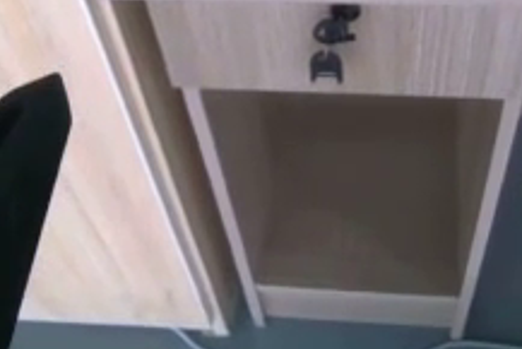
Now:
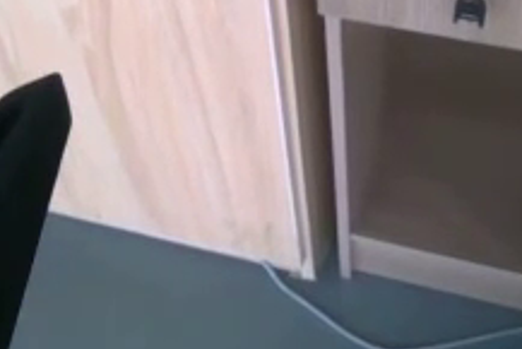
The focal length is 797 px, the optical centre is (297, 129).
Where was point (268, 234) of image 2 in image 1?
[169, 300]
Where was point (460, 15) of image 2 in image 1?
[317, 73]
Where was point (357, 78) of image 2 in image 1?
[230, 135]
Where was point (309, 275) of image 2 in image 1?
[221, 331]
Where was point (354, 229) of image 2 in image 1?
[259, 280]
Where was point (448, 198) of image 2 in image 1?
[349, 230]
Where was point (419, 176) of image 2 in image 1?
[317, 212]
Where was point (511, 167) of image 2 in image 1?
[406, 186]
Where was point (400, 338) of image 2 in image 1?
out of view
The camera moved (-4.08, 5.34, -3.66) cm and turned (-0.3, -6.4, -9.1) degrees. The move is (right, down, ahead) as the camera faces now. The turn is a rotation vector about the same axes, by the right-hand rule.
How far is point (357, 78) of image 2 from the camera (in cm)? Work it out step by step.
In image 1: (230, 135)
Lens distortion: small
With the camera's turn undone = (230, 135) rotated by (0.3, 6.4, 9.1) degrees = (319, 127)
Parallax in y = 127 − 78 = 49 px
Pixels from centre = 127 − 129 = -2 px
Depth = (focal length × move down − pixels from centre × move ahead) ÷ parallax = (797 × 5.34 − (-2) × (-3.66)) ÷ 49 = (4255.98 − 7.32) ÷ 49 = 4248.66 ÷ 49 = 86.7 cm
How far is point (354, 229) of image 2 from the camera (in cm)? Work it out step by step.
In image 1: (259, 280)
Lens distortion: small
With the camera's turn undone = (259, 280) rotated by (0.3, 6.4, 9.1) degrees = (325, 275)
Parallax in y = 275 − 229 = 46 px
Pixels from centre = 275 − 129 = 146 px
Depth = (focal length × move down − pixels from centre × move ahead) ÷ parallax = (797 × 5.34 − 146 × (-3.66)) ÷ 46 = (4255.98 − (-534.36)) ÷ 46 = 4790.34 ÷ 46 = 104.1 cm
